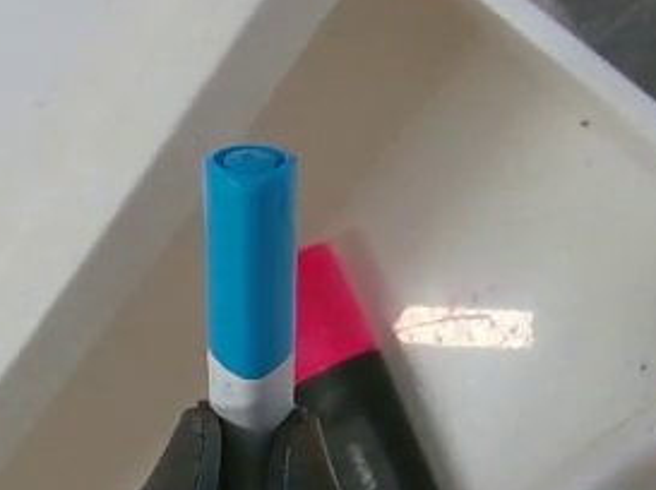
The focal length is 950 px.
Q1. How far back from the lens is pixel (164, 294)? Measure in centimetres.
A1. 26

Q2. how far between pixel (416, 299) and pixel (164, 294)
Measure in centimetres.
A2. 7

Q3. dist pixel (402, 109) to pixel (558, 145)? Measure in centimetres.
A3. 4

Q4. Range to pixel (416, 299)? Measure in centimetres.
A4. 25

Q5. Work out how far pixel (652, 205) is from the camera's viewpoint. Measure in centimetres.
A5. 23

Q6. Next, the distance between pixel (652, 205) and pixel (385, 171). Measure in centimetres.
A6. 7

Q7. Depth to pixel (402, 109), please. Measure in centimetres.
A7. 26

